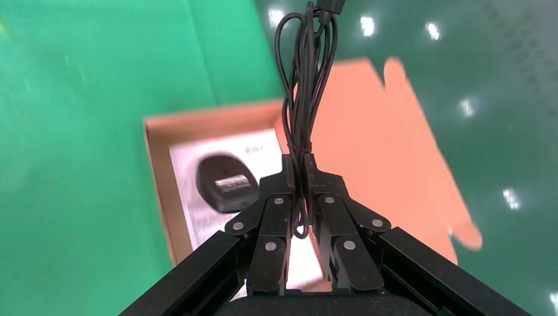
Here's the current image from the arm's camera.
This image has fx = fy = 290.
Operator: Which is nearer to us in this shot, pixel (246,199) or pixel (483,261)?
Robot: Pixel (246,199) is closest.
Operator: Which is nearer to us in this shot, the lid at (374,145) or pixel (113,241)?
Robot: Pixel (113,241) is closest.
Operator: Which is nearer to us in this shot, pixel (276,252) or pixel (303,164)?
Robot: Pixel (276,252) is closest.
